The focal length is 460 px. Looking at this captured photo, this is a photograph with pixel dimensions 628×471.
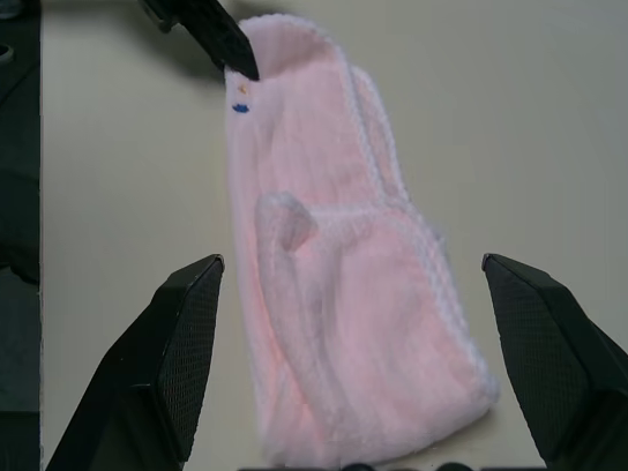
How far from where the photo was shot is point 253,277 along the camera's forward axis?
27.6 centimetres

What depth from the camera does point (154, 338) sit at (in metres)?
0.088

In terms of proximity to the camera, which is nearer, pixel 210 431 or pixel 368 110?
pixel 210 431

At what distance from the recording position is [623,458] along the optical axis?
0.239 feet

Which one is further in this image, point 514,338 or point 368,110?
point 368,110

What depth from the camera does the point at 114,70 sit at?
1.219 feet

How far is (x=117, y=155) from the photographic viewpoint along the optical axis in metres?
0.327

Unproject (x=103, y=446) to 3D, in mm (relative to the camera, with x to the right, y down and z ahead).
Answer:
(-32, 32, 69)

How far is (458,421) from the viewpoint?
0.229 meters

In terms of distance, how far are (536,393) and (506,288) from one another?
27 mm

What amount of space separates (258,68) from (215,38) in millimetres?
39

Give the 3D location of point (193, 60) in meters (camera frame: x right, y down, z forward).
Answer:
(-0.102, -0.148, 0.387)

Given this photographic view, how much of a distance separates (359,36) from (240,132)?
171 millimetres

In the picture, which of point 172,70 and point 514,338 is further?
point 172,70

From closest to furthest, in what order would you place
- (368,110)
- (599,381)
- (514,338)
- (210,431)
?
(599,381)
(514,338)
(210,431)
(368,110)

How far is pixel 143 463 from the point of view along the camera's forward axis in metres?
0.082

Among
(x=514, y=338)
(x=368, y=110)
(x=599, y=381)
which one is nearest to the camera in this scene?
(x=599, y=381)

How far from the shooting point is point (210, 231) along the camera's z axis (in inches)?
11.71

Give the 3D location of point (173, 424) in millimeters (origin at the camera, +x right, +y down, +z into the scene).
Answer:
(-26, 36, 85)

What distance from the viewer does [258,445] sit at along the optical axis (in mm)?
229

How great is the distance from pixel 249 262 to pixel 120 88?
194 millimetres

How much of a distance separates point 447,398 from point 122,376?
192 mm

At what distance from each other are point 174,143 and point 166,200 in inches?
2.03
